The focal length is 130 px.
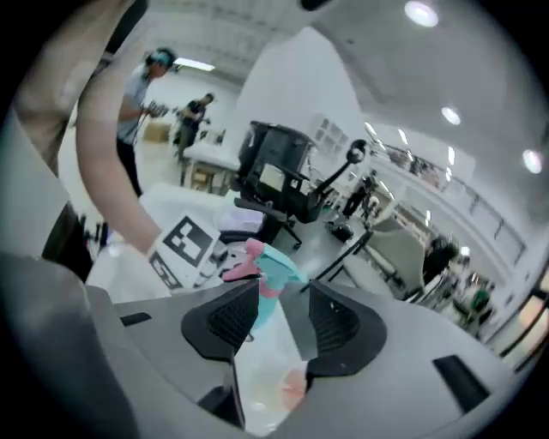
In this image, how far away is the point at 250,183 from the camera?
1.641 m

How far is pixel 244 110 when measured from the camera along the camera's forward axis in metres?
1.270

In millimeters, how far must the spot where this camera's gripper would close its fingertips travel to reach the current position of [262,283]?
65

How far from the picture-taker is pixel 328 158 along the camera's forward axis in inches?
108.90

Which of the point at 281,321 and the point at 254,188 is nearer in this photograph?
the point at 281,321

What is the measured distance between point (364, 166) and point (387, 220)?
3668 millimetres

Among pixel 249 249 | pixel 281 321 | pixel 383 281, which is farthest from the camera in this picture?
pixel 383 281

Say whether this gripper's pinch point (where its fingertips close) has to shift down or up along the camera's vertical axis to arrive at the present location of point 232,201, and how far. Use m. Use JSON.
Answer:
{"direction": "up", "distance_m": 0.103}

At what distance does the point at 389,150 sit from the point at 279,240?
650.4cm

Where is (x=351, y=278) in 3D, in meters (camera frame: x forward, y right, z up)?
(0.581, 0.363, -0.313)

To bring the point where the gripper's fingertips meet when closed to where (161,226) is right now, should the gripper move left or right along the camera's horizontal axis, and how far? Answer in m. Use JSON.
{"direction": "left", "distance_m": 0.311}

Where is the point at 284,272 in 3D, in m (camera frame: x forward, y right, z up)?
(0.155, 0.005, -0.069)

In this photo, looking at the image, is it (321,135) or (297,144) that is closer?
(297,144)

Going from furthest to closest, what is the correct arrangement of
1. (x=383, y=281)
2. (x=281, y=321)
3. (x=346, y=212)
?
(x=346, y=212) > (x=383, y=281) > (x=281, y=321)

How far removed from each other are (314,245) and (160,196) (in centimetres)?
152.1

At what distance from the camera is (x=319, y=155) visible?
2.627 meters

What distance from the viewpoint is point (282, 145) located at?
1337mm

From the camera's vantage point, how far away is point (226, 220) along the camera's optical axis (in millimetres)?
332

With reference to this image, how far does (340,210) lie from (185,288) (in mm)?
4274

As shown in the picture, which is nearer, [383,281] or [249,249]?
[249,249]

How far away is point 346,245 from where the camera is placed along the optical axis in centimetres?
200.4

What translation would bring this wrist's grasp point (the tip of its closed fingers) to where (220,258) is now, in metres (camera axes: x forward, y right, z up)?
(0.059, -0.076, -0.004)

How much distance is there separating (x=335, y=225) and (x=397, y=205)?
4.138 meters

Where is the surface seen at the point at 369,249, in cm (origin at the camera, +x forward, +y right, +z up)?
(107.2, 84.2, -30.3)

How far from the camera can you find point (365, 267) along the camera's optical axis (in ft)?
2.339

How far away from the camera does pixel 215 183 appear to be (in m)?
1.620

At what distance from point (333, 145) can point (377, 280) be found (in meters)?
2.894
